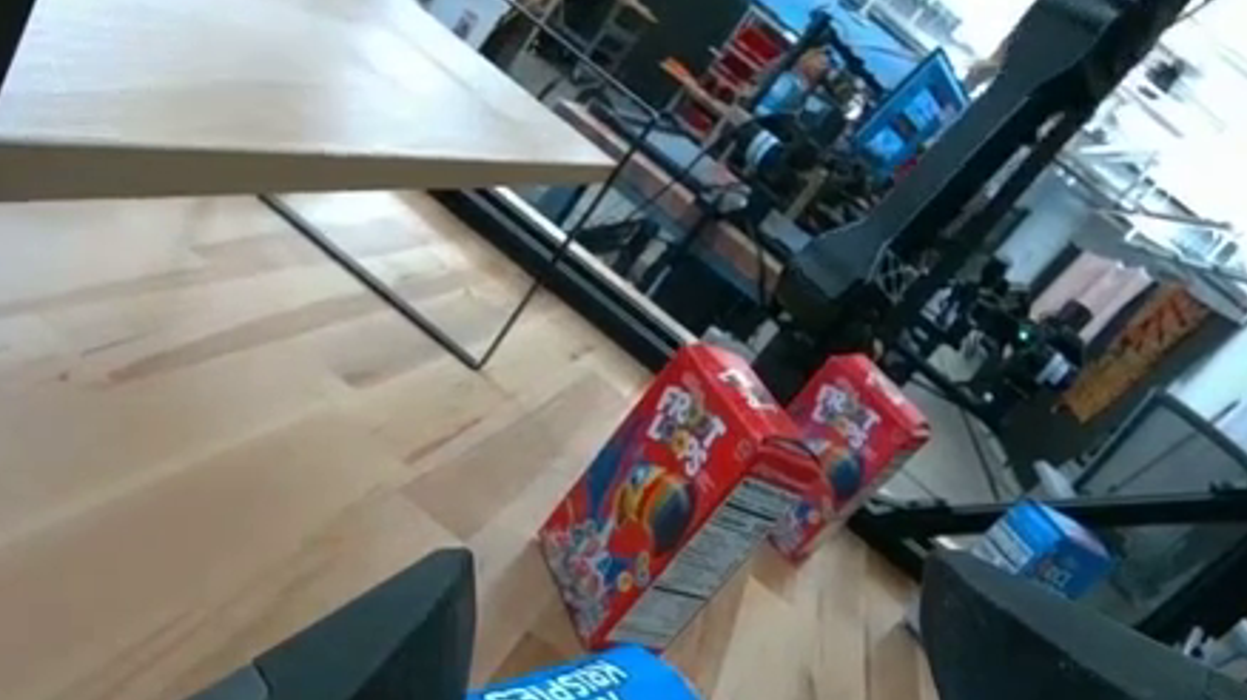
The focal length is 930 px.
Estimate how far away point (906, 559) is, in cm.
75.2
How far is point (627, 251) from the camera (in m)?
2.19
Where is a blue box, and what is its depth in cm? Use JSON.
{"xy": [1040, 544], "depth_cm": 59.9}
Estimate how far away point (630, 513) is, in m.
0.40
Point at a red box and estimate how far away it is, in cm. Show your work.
Location: (698, 473)
Opposite edges: (570, 613), (767, 393)
Size in pixels = sqrt((767 - 570)^2 + (613 - 393)^2) = 295 px
Actual size ≈ 13.0 cm
Depth = focal length * actual size / size in pixels = 930 * 13.0 / 295 = 41.0 cm
